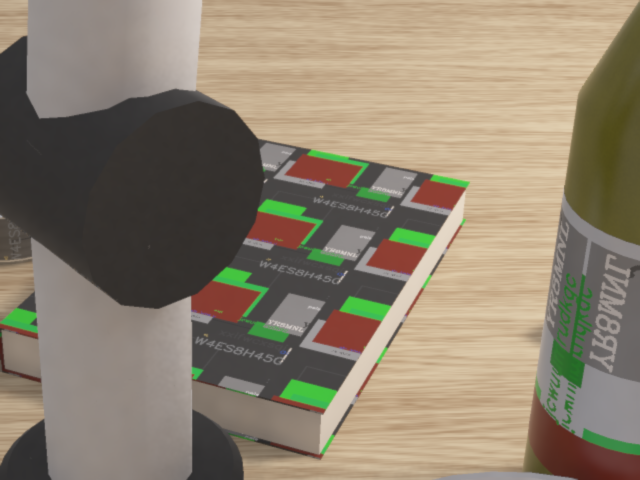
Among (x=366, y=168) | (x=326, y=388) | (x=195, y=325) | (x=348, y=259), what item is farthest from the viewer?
(x=366, y=168)

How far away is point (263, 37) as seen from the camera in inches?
40.02

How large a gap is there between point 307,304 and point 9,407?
147 millimetres

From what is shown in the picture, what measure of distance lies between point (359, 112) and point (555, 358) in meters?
0.43

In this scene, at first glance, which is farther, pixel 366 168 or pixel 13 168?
pixel 366 168

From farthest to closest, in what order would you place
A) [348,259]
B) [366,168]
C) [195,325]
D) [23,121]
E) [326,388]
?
1. [366,168]
2. [348,259]
3. [195,325]
4. [326,388]
5. [23,121]

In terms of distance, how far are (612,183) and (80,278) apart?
182 mm

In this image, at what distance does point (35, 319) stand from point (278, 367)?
0.12 metres

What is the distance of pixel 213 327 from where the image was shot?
24.60 inches

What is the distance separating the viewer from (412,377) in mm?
641

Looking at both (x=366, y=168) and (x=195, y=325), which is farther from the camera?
(x=366, y=168)

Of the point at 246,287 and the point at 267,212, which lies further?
the point at 267,212

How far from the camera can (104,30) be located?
0.41 meters

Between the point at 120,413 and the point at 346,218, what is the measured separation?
0.883 ft

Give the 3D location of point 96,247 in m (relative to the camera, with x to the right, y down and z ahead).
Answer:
(-0.069, 0.002, 0.417)

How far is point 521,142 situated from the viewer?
34.40 inches

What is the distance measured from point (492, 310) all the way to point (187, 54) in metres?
0.31

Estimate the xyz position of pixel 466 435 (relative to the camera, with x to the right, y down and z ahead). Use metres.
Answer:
(0.066, 0.088, 0.603)

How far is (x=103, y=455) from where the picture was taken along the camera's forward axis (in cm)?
48.6

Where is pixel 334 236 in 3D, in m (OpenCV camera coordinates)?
(0.008, -0.002, 0.704)

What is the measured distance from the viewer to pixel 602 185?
0.46m

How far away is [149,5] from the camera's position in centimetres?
40.8

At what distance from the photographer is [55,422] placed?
48.9 cm
